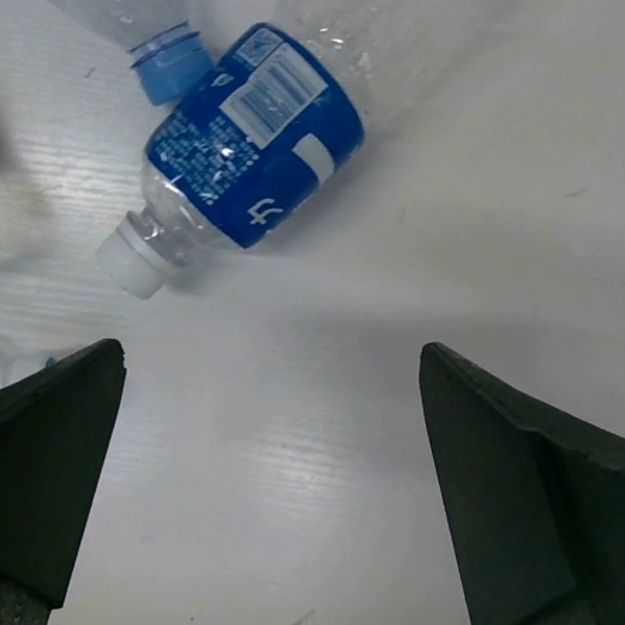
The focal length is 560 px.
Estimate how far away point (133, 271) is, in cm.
22.0
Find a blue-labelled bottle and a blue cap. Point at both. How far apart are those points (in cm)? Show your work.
Blue-labelled bottle: pixel (352, 52), depth ≈ 25.7 cm
Blue cap: pixel (170, 71), depth ≈ 22.9 cm
Offset in the image plane ≈ 8.1 cm
Depth offset = 25.7 − 22.9 = 2.8 cm
Straight-line distance = √(offset in the image plane² + depth offset²) = √(8.1² + 2.8²) = 8.6 cm
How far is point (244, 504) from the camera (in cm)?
27.8
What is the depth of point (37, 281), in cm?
26.0
